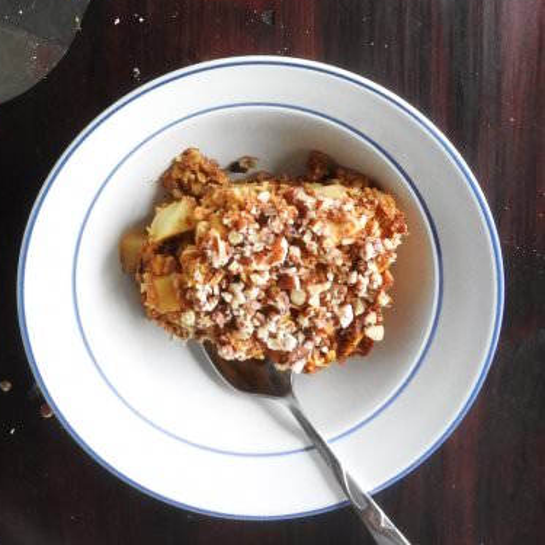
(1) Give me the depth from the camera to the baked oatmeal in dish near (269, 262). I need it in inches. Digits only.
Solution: 26.8
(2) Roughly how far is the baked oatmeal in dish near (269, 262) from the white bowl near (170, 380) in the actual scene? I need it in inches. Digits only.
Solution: 3.6
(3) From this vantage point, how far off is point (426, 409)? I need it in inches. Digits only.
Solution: 28.1
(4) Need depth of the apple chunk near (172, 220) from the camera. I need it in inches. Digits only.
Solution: 27.7
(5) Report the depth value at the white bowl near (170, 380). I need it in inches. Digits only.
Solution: 29.0
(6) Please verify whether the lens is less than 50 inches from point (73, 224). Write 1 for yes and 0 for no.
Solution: 1
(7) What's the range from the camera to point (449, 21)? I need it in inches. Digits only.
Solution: 29.5
